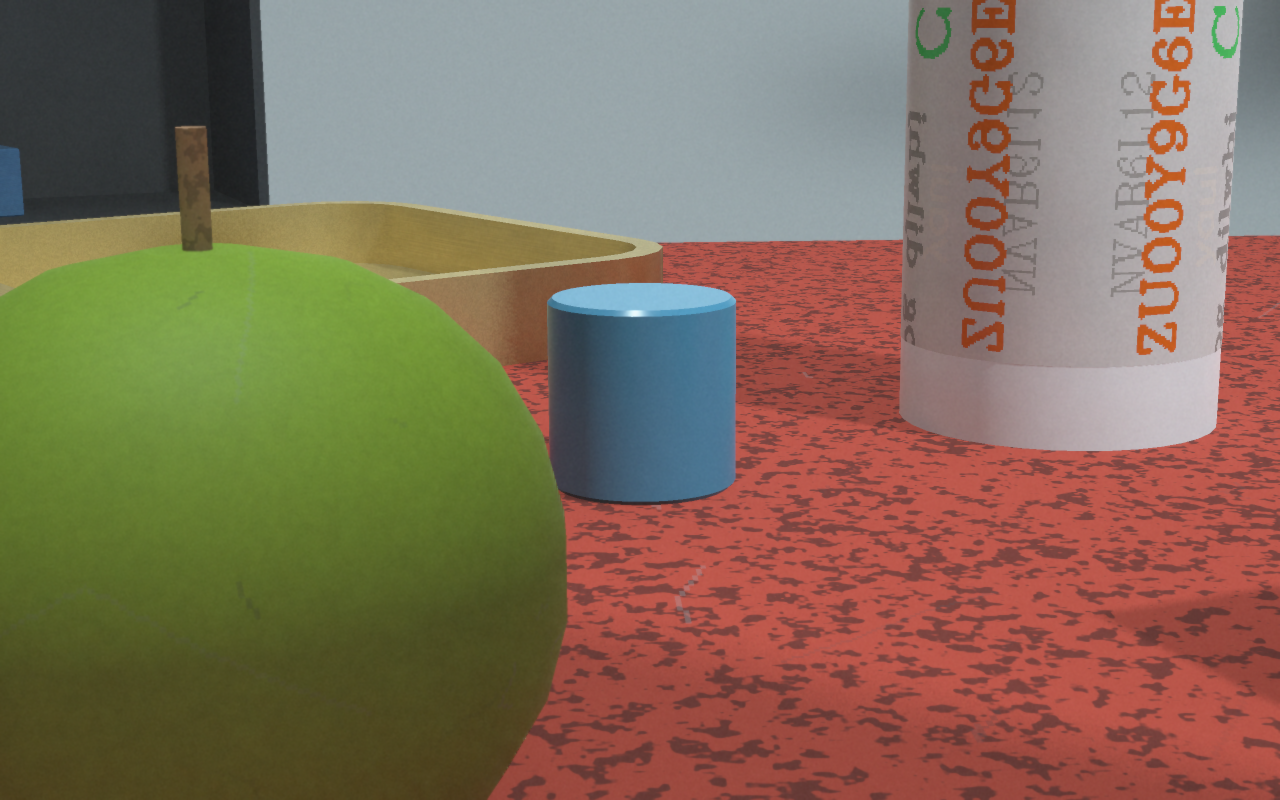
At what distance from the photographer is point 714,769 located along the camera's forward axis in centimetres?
18.6

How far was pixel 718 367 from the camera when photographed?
286 mm

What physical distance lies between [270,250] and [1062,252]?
189 millimetres

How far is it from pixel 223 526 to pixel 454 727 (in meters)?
0.025

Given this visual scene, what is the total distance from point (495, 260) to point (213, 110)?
1038 mm

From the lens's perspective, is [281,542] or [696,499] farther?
[696,499]

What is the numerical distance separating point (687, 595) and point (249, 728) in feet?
0.381

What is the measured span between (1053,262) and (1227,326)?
148 mm

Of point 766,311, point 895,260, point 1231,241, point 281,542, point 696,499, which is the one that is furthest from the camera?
point 1231,241

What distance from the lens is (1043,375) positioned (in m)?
0.317

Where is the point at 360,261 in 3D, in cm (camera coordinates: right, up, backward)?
(-8.3, 4.1, -53.8)

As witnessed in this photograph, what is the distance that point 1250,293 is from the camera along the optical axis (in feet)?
1.612

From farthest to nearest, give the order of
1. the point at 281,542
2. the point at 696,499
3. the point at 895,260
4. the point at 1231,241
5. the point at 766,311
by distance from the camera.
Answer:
the point at 1231,241 > the point at 895,260 > the point at 766,311 > the point at 696,499 > the point at 281,542

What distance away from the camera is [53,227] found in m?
0.488

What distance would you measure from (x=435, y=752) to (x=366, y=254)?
0.409m

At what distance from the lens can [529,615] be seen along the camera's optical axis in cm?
14.6

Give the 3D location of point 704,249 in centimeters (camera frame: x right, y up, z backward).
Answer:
(2.1, 4.9, -58.8)

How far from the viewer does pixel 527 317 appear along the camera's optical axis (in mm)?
399

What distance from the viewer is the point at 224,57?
140.5 cm

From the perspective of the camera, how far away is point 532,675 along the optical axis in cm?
14.9

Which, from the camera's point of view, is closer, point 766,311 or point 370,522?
point 370,522

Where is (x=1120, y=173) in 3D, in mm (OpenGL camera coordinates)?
(81, 38, -308)

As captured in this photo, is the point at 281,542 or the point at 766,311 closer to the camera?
the point at 281,542
